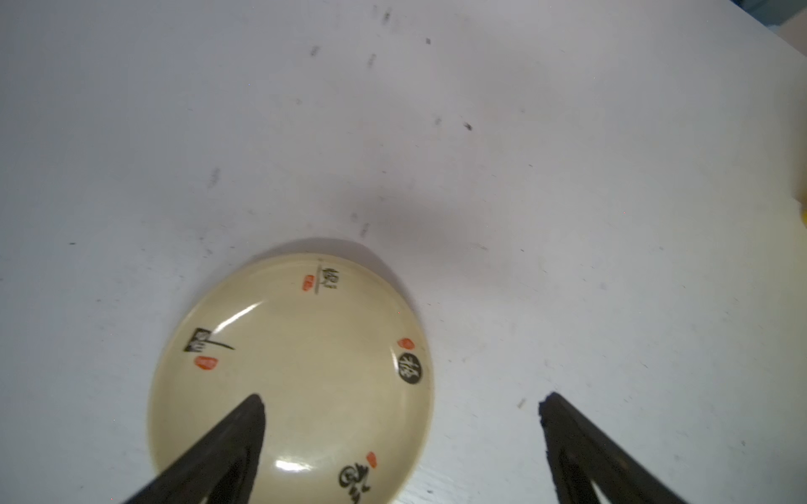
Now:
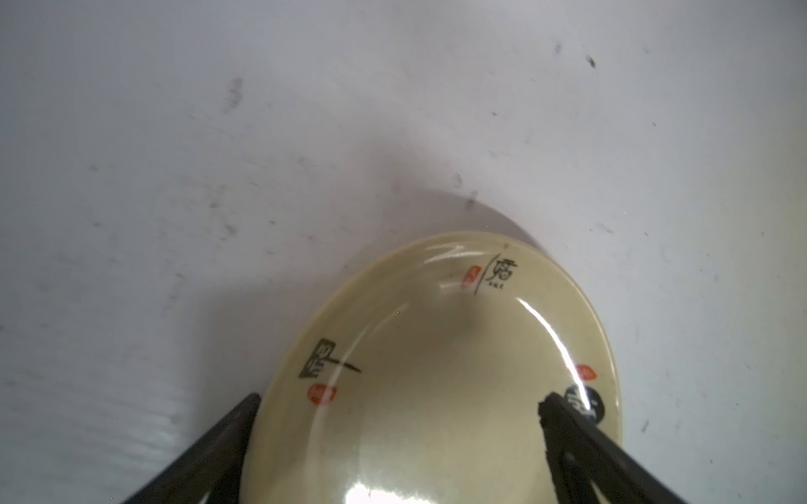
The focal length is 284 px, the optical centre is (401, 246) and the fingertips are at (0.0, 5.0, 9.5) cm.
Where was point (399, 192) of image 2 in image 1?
[311, 227]
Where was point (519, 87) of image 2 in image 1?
[405, 151]
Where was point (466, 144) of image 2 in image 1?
[361, 193]
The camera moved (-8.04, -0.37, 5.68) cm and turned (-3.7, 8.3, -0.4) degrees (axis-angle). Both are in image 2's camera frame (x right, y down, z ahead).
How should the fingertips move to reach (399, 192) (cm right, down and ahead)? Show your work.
Match in image 1: (311, 227)
Lens distortion: small
Without the rotation = (311, 227) rotated by (3.7, -8.3, 0.4) degrees = (263, 206)
Disparity in x = 263 - 399 = -136 px
Pixels from centre = 263 - 401 = -138 px
Depth = (focal length * move right - pixels from centre * move ahead) / disparity = (284 * (-8.04) - (-138) * 5.68) / (-136) = (-2283.36 - (-783.84)) / (-136) = -1499.52 / (-136) = 11.0 cm
Right of the camera ≈ -0.1 cm
Down from the camera ≈ -1.9 cm
From the fingertips = (right, down, depth) - fingertips = (-0.1, -1.9, 11.0) - (0.0, 5.0, 9.5) = (-0.1, -6.9, 1.5) cm
Is that point where the fingertips would close? no
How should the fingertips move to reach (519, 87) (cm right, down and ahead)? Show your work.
Match in image 1: (405, 151)
Lens distortion: small
Without the rotation = (405, 151) rotated by (3.7, -8.3, 0.4) degrees = (364, 129)
Disparity in x = 364 - 519 = -155 px
Pixels from centre = 364 - 401 = -37 px
Depth = (focal length * move right - pixels from centre * move ahead) / disparity = (284 * (-8.04) - (-37) * 5.68) / (-155) = (-2283.36 - (-210.16)) / (-155) = -2073.2 / (-155) = 13.4 cm
Right of the camera ≈ 5.6 cm
Down from the camera ≈ -7.0 cm
From the fingertips = (right, down, depth) - fingertips = (5.6, -7.0, 13.4) - (0.0, 5.0, 9.5) = (5.6, -12.0, 3.9) cm
Is that point where the fingertips would close? no
